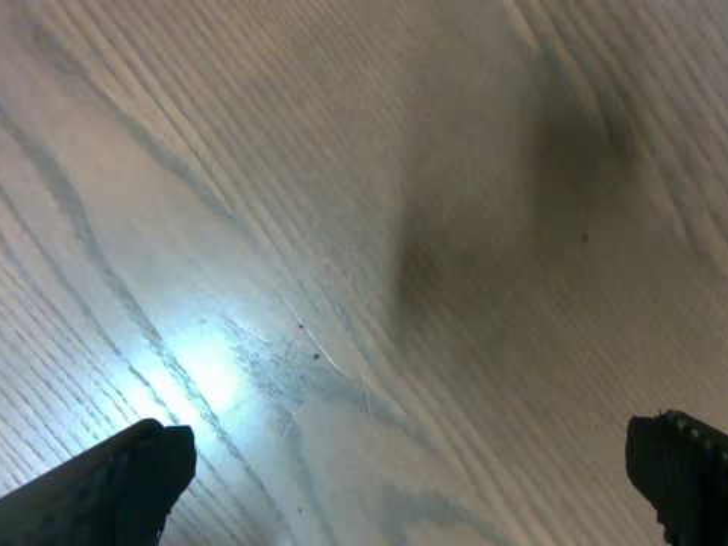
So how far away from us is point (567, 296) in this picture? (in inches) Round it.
roughly 10 inches
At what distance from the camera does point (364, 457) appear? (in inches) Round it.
roughly 10 inches
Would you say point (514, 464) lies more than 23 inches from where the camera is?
nope
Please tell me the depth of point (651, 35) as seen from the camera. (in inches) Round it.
roughly 10 inches
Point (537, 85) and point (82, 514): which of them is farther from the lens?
point (537, 85)
